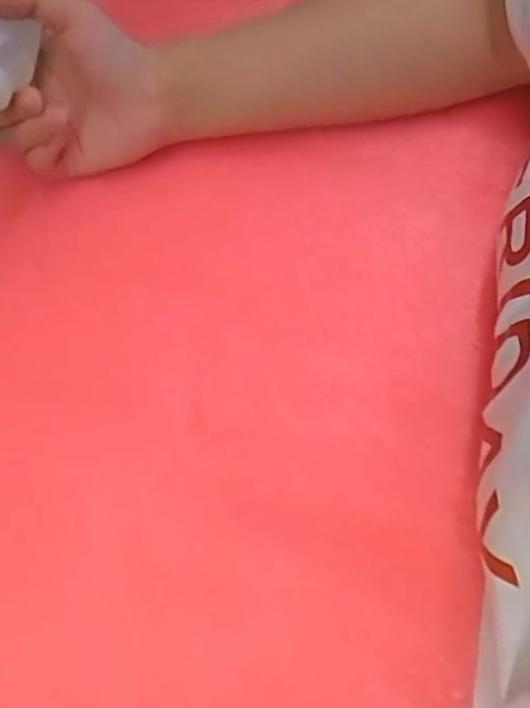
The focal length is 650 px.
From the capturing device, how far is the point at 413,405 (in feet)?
1.129

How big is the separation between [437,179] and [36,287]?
25.1 centimetres

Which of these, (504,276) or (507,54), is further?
(507,54)

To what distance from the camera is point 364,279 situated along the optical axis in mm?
380

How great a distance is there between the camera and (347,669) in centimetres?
31.1

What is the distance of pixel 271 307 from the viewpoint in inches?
14.87

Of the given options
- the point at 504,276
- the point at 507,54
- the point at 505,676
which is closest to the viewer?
the point at 505,676

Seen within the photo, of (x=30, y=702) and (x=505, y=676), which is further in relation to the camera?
(x=30, y=702)

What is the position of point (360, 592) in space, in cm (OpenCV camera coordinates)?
(4.6, 11.4, 32.2)

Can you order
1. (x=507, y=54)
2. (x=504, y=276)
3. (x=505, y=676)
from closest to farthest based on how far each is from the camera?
(x=505, y=676) → (x=504, y=276) → (x=507, y=54)

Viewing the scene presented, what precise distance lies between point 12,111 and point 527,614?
33.9 cm

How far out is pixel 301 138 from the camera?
15.81 inches

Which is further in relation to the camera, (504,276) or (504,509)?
(504,276)

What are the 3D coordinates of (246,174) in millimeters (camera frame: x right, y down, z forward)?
(-11, -113, 403)

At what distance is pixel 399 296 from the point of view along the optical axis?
14.74 inches

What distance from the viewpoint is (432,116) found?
40.3 cm

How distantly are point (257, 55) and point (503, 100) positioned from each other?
0.162 metres

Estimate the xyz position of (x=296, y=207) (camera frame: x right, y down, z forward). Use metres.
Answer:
(0.020, -0.091, 0.397)

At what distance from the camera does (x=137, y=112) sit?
1.247ft

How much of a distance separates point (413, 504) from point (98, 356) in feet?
0.631

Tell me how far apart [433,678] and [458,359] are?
0.154 meters

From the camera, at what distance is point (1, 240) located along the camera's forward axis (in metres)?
0.392

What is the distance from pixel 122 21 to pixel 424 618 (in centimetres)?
45.1
